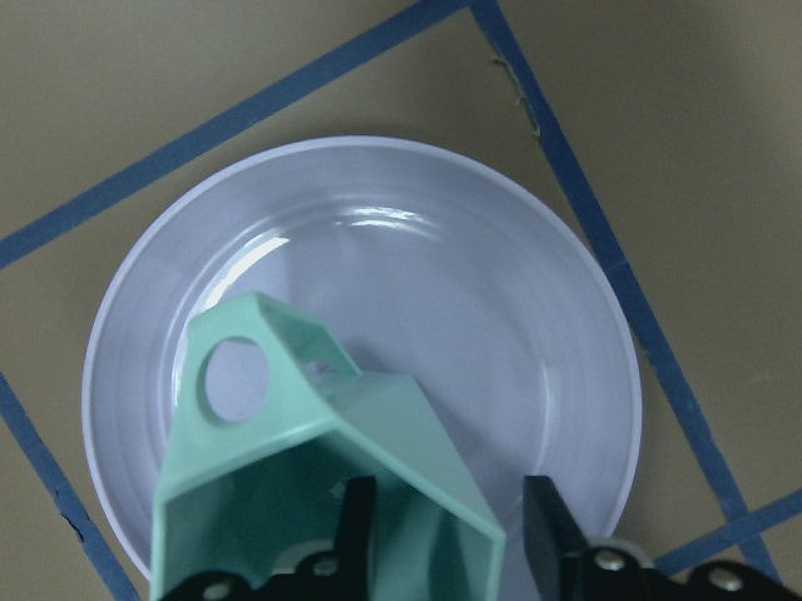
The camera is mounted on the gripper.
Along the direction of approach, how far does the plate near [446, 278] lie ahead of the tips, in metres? around 0.069 m
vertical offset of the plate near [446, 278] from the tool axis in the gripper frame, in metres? up by 0.059 m
